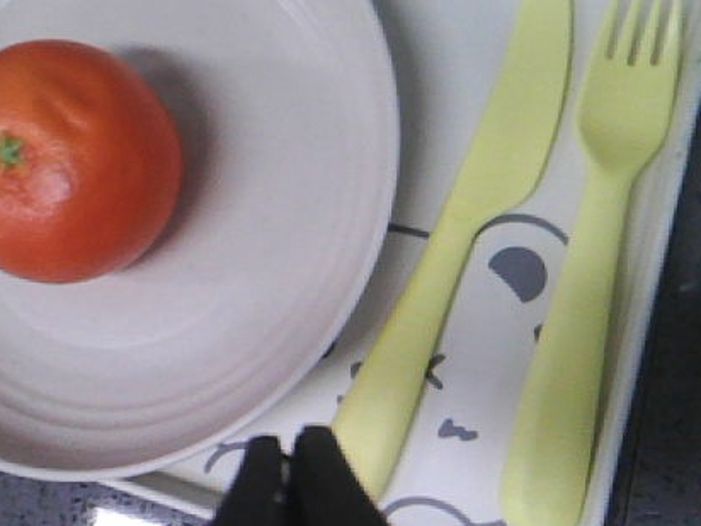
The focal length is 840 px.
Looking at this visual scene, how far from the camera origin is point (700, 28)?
242mm

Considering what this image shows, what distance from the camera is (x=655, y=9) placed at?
0.245 metres

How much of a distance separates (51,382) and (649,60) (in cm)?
20.9

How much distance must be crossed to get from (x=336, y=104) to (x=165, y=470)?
128 millimetres

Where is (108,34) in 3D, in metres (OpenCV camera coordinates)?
(-0.085, -0.080, 0.289)

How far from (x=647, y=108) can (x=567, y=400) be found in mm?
84

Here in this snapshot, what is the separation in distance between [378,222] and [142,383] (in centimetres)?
9.4

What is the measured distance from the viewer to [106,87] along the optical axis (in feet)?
0.739

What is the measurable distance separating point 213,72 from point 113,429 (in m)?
0.121

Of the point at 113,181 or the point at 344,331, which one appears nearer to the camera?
the point at 113,181

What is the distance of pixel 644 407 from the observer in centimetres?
24.1

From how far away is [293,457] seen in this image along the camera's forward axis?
10.4 cm

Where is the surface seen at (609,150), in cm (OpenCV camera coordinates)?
(7.2, -3.1, 24.3)

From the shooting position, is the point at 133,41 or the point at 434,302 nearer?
the point at 434,302

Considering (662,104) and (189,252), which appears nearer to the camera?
(662,104)

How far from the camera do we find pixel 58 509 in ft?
0.888

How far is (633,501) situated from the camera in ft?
0.782

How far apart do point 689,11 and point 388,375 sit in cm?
13.3

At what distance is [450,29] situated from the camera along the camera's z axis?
10.38 inches

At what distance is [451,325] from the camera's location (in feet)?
0.818

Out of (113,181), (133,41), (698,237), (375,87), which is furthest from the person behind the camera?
(133,41)

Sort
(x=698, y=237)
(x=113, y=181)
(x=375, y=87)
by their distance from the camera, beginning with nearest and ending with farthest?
(x=113, y=181) → (x=698, y=237) → (x=375, y=87)

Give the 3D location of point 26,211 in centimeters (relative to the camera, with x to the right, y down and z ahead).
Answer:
(-8.8, -1.4, 22.2)
